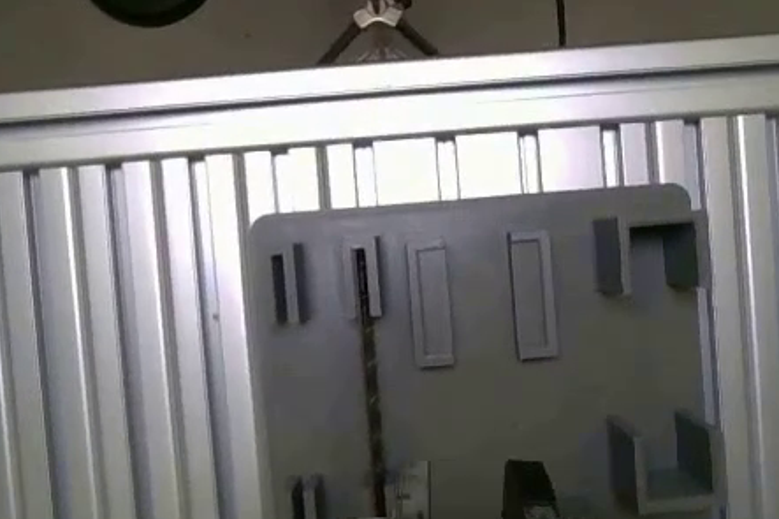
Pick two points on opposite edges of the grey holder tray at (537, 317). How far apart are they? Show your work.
Physical size ~ 20.5 cm
Opposite edges: (267, 442), (701, 408)
Size in pixels = sqrt((701 - 267)**2 + (442 - 408)**2) = 435 px
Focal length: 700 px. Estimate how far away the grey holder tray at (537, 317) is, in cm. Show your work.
Depth = focal length * physical size / size in pixels = 700 * 20.5 / 435 = 33.0 cm
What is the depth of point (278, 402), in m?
0.325
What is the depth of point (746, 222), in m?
0.333
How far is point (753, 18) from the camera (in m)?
1.137
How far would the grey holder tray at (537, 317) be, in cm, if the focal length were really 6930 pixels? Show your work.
Depth = focal length * physical size / size in pixels = 6930 * 20.5 / 435 = 326.6 cm
